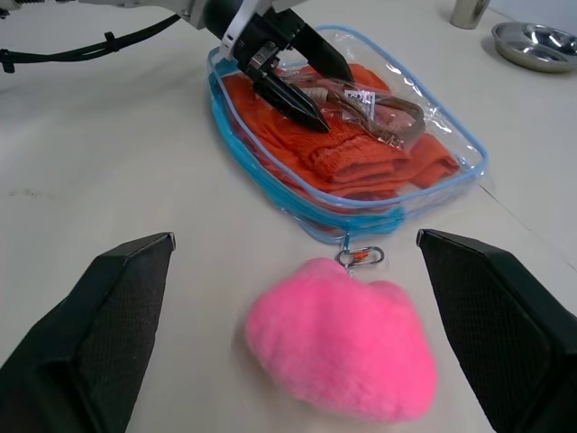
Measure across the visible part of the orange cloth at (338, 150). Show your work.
Physical size ≈ 16.7 cm
Edges: (243, 120), (436, 182)
Size in pixels = √((436 - 243)² + (182 - 120)²) = 203 px
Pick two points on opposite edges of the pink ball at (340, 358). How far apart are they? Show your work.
Physical size ≈ 6.1 cm
Edges: (322, 408), (368, 284)
Size in pixels = √((368 - 322)² + (408 - 284)²) = 132 px
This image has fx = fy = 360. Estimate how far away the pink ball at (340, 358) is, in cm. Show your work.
Depth = focal length × physical size / size in pixels = 360 × 6.1 / 132 = 16.6 cm
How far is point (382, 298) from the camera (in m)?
0.174
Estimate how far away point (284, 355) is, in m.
0.158
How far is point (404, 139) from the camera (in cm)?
28.7
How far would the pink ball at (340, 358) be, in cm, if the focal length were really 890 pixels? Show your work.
Depth = focal length × physical size / size in pixels = 890 × 6.1 / 132 = 41.1 cm
